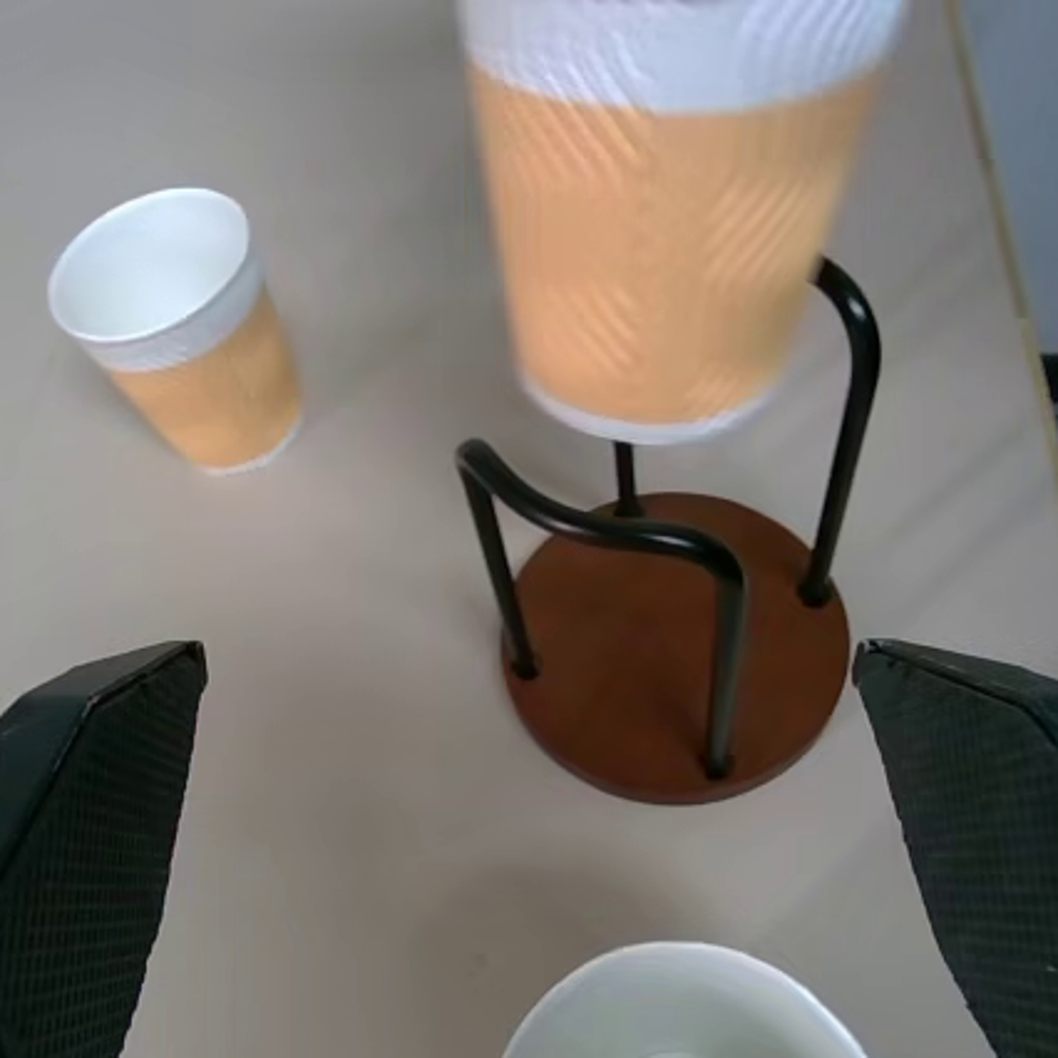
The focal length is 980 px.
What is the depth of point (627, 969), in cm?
19.0
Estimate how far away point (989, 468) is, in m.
0.31
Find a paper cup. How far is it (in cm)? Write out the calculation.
Location: (157, 286)
Edges: (103, 216), (297, 425)
Apparent span = sqrt((297 - 103)^2 + (425 - 216)^2) = 285 px
Actual span ≈ 10.1 cm
Distance from the camera = focal length * actual span / apparent span = 980 * 10.1 / 285 = 34.7 cm
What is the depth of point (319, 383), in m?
0.40
